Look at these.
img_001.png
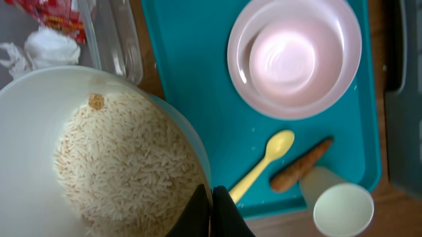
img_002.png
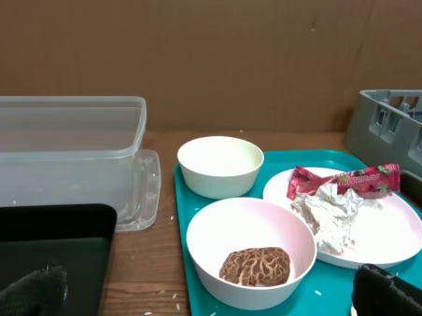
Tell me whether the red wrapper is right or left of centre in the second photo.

Right.

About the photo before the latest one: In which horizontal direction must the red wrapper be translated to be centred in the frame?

Right.

